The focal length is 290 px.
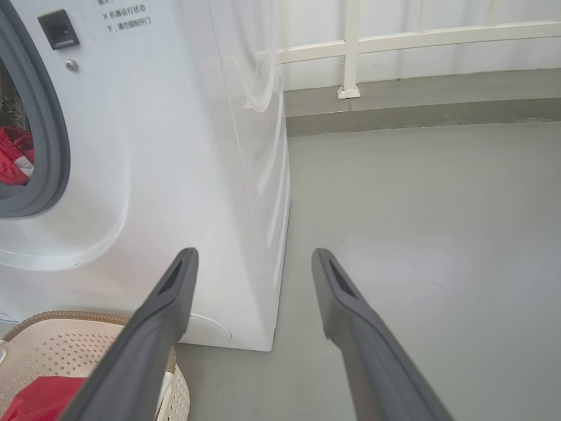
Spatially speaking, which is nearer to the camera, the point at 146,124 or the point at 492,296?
the point at 146,124

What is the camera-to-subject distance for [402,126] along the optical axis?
1040mm

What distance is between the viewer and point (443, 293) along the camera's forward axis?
53.5 centimetres

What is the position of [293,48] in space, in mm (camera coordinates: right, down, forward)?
(42, -578, 1082)

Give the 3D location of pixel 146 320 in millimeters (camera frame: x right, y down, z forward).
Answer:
(-34, 28, 68)

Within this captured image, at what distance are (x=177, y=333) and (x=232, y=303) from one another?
11.47 inches

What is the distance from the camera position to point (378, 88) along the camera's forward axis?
1161 millimetres

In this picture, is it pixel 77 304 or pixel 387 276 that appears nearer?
pixel 77 304

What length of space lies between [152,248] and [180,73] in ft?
0.616

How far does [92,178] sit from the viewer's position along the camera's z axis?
26.8 cm

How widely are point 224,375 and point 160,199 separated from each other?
0.345 meters

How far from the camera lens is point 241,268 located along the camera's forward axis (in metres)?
0.305

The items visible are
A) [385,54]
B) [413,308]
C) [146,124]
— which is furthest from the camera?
[385,54]

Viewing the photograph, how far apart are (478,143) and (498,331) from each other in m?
0.634

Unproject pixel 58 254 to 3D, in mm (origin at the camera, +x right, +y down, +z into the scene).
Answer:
(-301, 59, 351)

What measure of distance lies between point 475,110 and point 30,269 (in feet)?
3.996

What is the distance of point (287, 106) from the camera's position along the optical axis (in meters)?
1.137

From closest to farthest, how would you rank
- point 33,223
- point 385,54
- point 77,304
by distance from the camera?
point 33,223 < point 77,304 < point 385,54

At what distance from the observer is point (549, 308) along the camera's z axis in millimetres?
492

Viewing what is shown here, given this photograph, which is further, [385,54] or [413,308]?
[385,54]

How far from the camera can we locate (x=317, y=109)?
3.523 ft

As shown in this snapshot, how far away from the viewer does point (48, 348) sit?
0.413m

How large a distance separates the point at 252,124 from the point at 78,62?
0.177m
